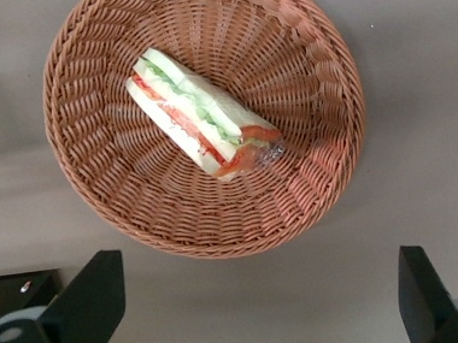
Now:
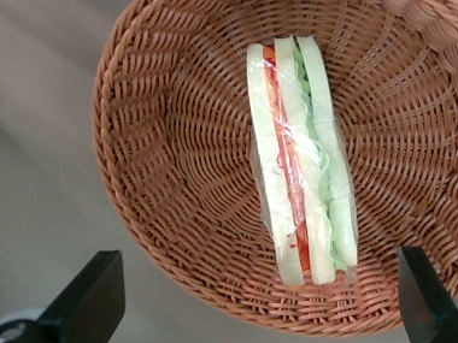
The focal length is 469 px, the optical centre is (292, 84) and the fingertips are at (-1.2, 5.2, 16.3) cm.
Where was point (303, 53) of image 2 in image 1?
[151, 61]
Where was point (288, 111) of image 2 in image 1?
[161, 93]
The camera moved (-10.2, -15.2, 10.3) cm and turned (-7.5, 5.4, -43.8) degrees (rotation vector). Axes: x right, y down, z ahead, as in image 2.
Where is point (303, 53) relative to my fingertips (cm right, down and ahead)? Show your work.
Match in image 1: (151, 61)
Lens distortion: small
Without the rotation = (151, 61) rotated by (7.5, -5.4, 43.8) degrees = (183, -111)
Parallax in y = -111 - 53 = -164 px
Pixels from centre = -111 - 84 = -195 px
Depth = (focal length * move down - pixels from centre * move ahead) / parallax = (469 * (-15.2) - (-195) * 10.3) / (-164) = (-7128.8 - (-2008.5)) / (-164) = -5120.3 / (-164) = 31.2 cm
Right of the camera = (x - centre x) * depth / focal length = (303 - 292) * 31.2 / 469 = 0.7 cm
Down from the camera = (y - centre y) * depth / focal length = (53 - 84) * 31.2 / 469 = -2.1 cm
Offset = (right, down, depth) - fingertips = (0.7, -2.1, 31.2) - (-1.2, 5.2, 16.3) = (1.9, -7.3, 14.9) cm
If I closed now, would that point be between the fingertips? no
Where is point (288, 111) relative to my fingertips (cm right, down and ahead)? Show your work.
Match in image 1: (161, 93)
Lens distortion: small
Without the rotation = (161, 93) rotated by (7.5, -5.4, 43.8) degrees = (168, -78)
Parallax in y = -78 - 111 = -189 px
Pixels from centre = -78 - 84 = -162 px
Depth = (focal length * move down - pixels from centre * move ahead) / parallax = (469 * (-15.2) - (-162) * 10.3) / (-189) = (-7128.8 - (-1668.6)) / (-189) = -5460.2 / (-189) = 28.9 cm
Right of the camera = (x - centre x) * depth / focal length = (288 - 292) * 28.9 / 469 = -0.2 cm
Down from the camera = (y - centre y) * depth / focal length = (111 - 84) * 28.9 / 469 = 1.7 cm
Offset = (right, down, depth) - fingertips = (-0.2, 1.7, 28.9) - (-1.2, 5.2, 16.3) = (1.0, -3.5, 12.6) cm
If I closed now, would that point be between the fingertips? no
